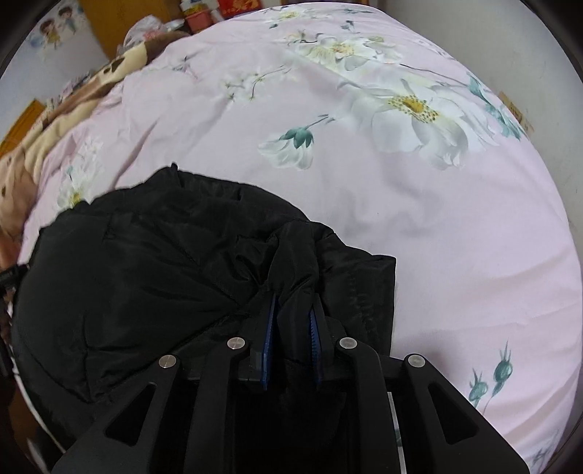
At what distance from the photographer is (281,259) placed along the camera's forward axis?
0.423ft

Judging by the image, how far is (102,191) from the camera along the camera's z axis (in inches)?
10.92

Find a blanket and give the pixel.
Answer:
(47, 120)

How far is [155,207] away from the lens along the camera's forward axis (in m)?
0.17

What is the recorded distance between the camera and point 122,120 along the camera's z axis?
1.091ft

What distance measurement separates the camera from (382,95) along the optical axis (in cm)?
18.3

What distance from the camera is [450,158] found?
0.14 metres

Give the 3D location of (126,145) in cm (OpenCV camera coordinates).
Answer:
(-29.6, -18.0, 29.8)

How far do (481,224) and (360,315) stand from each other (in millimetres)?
120

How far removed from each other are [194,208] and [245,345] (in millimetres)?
123

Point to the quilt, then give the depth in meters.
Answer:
[437, 237], 0.137 meters

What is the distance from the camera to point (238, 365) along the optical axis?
0.227ft

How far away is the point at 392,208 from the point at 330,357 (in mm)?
125

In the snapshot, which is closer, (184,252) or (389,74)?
(184,252)

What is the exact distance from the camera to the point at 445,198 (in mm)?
140

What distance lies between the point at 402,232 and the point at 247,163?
163mm

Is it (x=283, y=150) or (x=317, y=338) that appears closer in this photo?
(x=317, y=338)

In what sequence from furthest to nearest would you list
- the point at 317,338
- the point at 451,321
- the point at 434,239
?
the point at 434,239
the point at 451,321
the point at 317,338

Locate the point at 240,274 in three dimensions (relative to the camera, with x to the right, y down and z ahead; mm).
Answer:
(-33, 19, 144)
